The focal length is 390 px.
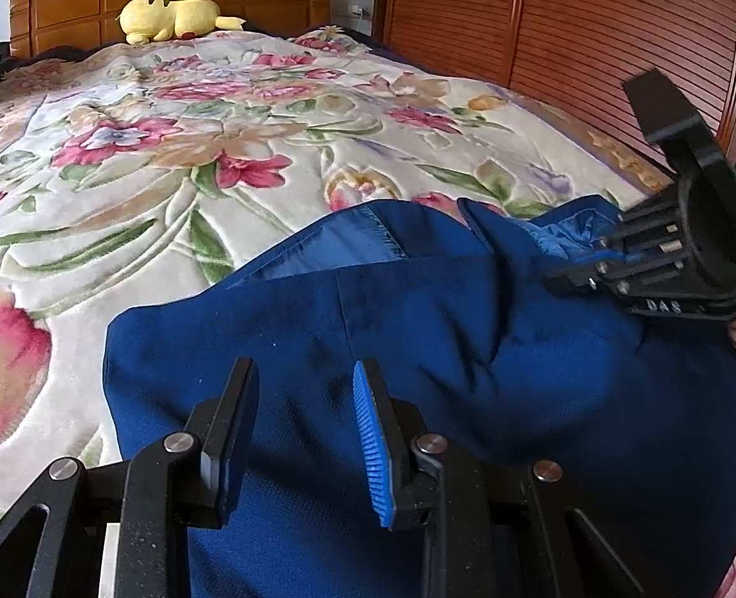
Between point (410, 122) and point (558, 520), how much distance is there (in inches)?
25.56

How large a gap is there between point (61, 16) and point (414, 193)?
1.60m

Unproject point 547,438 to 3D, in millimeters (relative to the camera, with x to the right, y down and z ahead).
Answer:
(94, 71, 178)

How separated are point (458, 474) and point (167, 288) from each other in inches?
9.33

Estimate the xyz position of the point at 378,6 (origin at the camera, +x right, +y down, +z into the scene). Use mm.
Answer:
(95, -1184, 1269)

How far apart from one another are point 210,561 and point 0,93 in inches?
53.30

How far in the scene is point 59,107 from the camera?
0.57 meters

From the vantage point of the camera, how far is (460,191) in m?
0.44

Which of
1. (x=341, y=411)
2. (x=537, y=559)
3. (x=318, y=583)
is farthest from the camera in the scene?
(x=341, y=411)

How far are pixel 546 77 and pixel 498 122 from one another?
1.385ft

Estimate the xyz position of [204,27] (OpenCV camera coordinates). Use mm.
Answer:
(-539, -962, 1043)

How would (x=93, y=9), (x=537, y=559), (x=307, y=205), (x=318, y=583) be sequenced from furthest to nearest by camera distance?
(x=93, y=9) > (x=307, y=205) > (x=318, y=583) > (x=537, y=559)

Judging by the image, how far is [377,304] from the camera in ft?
0.74

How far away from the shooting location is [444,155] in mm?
517

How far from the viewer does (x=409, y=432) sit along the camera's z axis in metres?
0.09

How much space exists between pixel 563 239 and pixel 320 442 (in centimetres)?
22.8

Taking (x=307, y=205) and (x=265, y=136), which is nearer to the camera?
(x=307, y=205)

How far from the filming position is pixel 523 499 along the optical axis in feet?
0.23

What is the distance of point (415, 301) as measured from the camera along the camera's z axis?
0.751 ft

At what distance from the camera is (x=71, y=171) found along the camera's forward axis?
14.11 inches

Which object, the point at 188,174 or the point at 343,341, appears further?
the point at 188,174

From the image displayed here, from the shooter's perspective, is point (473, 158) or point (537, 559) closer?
point (537, 559)

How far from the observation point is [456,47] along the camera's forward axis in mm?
1087
